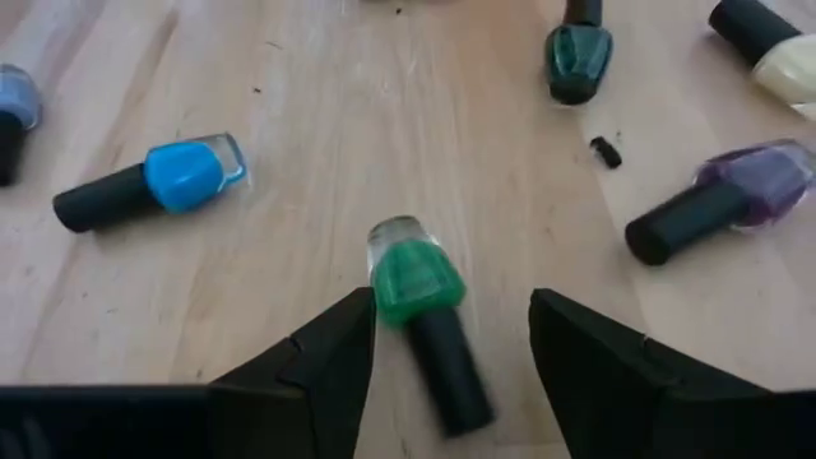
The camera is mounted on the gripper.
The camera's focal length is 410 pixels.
Suppose the purple bottle near column 752, row 182 is slid to the left in the camera's view while the gripper stays still. Relative to the gripper, is the purple bottle near column 752, row 182 moving away from it or toward it? -> toward it
Seen from the camera, would moving rightward make the gripper's sideways miss of the blue bottle near column 182, row 176 worse? -> yes
In the camera image, which way does the gripper travel when it goes straight from the blue bottle near column 182, row 176 over to the purple bottle near column 752, row 182: left or right? -> right
